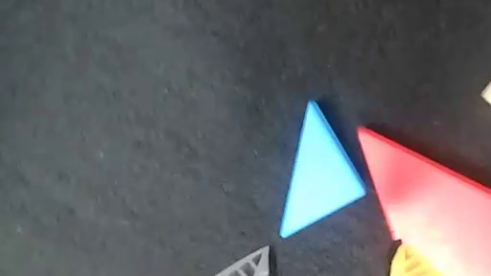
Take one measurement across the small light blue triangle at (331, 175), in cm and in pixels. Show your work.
Real span ≈ 2.5 cm
Edges: (292, 167), (364, 183)
Span in pixels = √((364 - 292)² + (183 - 167)²) = 74 px
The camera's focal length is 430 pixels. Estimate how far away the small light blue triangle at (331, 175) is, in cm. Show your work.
Distance = focal length · real span / span in pixels = 430 · 2.5 / 74 = 14.5 cm
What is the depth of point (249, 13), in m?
0.143
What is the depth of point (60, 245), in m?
0.187
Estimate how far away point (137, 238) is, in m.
0.179
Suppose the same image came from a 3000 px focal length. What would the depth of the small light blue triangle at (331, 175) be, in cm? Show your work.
Distance = focal length · real span / span in pixels = 3000 · 2.5 / 74 = 101.4 cm
